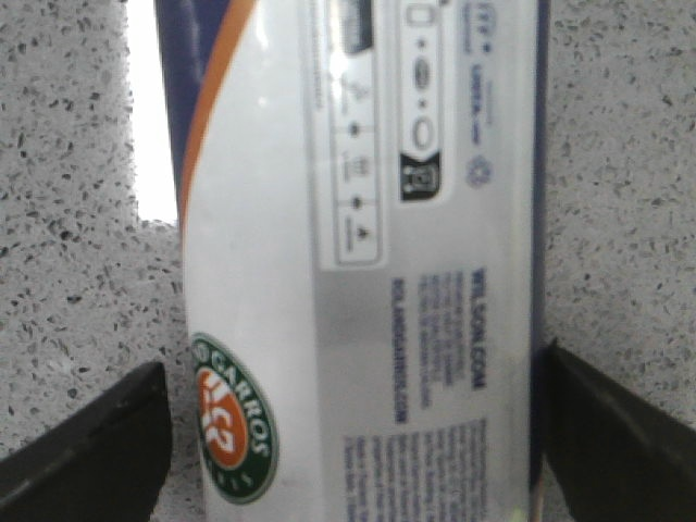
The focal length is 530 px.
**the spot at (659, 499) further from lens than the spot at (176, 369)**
no

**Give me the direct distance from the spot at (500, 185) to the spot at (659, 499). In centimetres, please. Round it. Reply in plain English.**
Around 5 cm, point to point.

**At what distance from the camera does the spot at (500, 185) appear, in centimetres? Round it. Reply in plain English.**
The camera is 8 cm from the spot at (500, 185).

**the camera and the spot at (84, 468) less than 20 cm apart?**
yes

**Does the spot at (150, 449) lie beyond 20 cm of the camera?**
no

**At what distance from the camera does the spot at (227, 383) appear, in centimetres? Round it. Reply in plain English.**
Its depth is about 9 cm.

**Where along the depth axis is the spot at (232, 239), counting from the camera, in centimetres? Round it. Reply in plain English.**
The depth is 8 cm.

